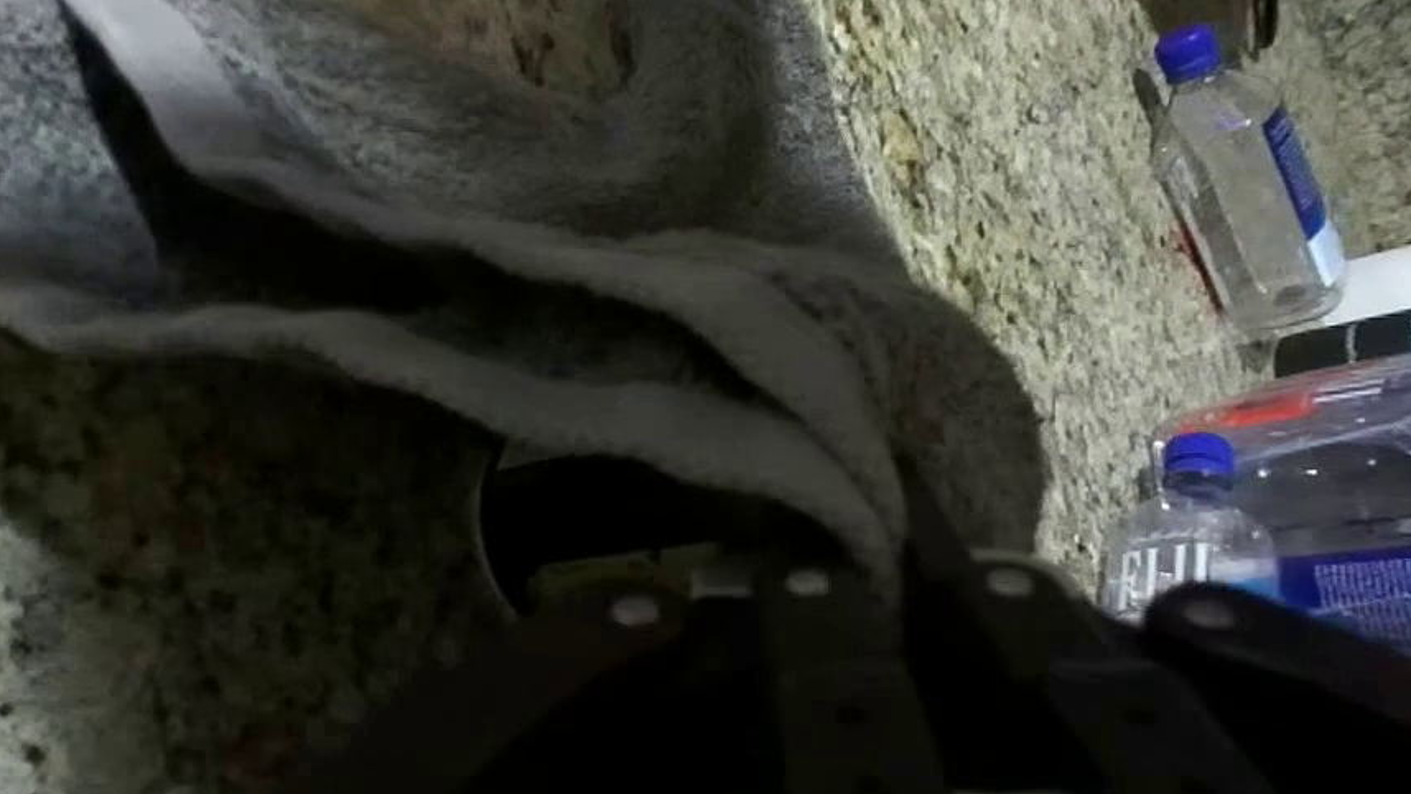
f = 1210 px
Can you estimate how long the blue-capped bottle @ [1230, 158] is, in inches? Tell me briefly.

It's 7.1 in long.

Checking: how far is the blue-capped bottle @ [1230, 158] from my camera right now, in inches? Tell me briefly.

The blue-capped bottle @ [1230, 158] sits about 26.3 in away.

